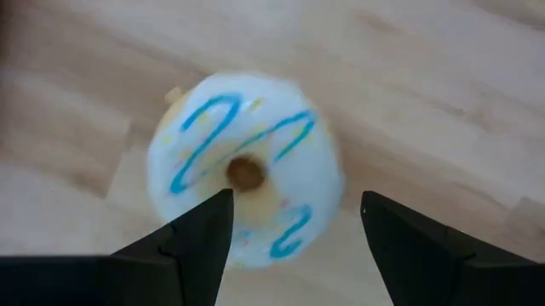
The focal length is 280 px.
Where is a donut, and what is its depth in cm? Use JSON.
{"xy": [243, 140], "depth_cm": 10.8}
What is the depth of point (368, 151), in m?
0.136
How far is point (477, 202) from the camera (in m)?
0.140
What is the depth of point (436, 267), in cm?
6.4
